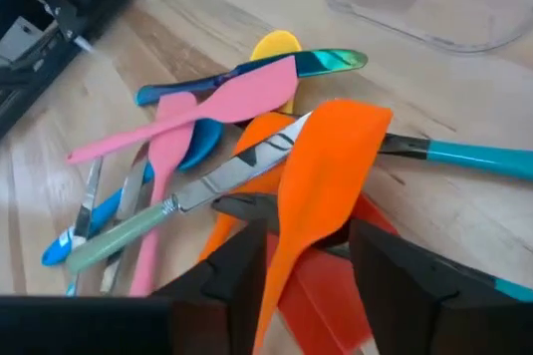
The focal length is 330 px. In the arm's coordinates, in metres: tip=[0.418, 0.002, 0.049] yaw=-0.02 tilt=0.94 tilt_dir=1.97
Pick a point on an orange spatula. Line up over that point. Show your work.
Orange spatula: pixel (329, 166)
Where the gripper would land: (363, 265)
Offset right in the image ≈ 0.000 m
Offset up in the image ≈ 0.036 m
Image right, in the arm's axes = (cos(yaw), sin(yaw)) = (cos(-0.02), sin(-0.02)) = (1.000, -0.020)
Image up, in the arm's axes = (-sin(yaw), cos(yaw)) = (0.020, 1.000)
Move = offset right × image right + offset up × image up = 0.000 × (1.000, -0.020) + 0.036 × (0.020, 1.000) = (0.001, 0.036) m
New position = tip + move = (0.418, 0.002) + (0.001, 0.036) = (0.419, 0.038) m
Length of the move = √(0.001² + 0.036²) = 0.036 m
Lined up before moving (within 0.02 m)? 0.036 ≥ 0.02, so no
